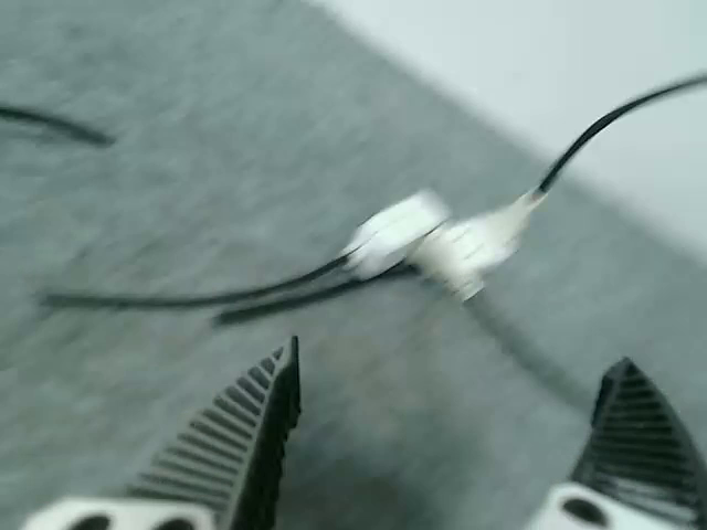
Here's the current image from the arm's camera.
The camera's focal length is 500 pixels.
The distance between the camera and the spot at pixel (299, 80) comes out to 336 mm.
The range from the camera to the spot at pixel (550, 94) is 413 mm.
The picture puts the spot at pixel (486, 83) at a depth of 422 mm.
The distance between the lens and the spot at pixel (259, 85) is 311 mm.
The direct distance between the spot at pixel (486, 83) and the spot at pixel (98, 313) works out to 359 mm.
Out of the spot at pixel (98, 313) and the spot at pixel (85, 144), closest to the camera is the spot at pixel (98, 313).
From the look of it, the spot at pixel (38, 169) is 208 mm from the camera.
